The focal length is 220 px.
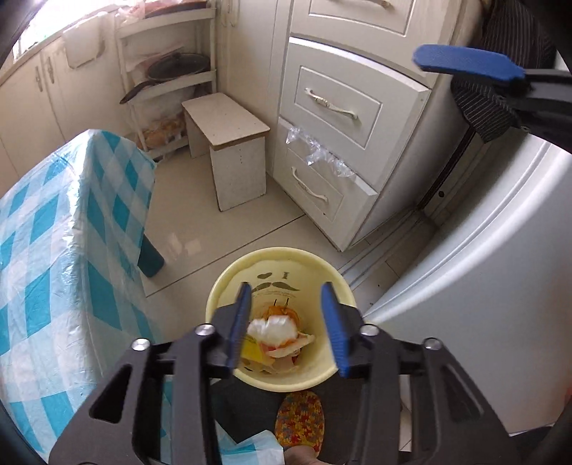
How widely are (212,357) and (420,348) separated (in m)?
0.078

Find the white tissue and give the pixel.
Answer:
[274,328]

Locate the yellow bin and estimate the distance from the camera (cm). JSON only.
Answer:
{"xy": [229, 286], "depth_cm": 32.2}

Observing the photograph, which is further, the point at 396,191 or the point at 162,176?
the point at 162,176

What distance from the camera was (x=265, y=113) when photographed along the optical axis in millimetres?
568

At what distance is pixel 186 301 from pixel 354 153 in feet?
1.738

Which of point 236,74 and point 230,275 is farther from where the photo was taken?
point 236,74

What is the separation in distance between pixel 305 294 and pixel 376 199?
235mm

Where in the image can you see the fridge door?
(483,268)

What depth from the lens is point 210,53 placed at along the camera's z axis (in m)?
0.594

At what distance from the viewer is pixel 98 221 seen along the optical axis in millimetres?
201

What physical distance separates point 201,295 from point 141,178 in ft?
1.102

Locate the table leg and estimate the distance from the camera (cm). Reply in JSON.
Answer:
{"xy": [150, 258], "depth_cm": 50.3}

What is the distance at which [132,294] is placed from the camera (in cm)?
25.3

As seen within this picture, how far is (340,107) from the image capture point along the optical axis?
1.147 ft

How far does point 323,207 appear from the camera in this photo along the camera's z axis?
0.543 m

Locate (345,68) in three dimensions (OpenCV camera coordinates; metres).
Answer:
(0.106, -0.283, 0.292)

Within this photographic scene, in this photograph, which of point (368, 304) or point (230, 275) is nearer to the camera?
point (230, 275)

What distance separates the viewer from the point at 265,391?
0.398 m

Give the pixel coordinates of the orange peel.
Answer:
[287,312]

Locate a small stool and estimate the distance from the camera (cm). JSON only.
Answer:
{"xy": [225, 118], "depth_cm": 57.0}

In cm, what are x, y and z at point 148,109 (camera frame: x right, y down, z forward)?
(-52.9, -47.8, 63.7)

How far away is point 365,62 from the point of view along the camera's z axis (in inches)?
10.17
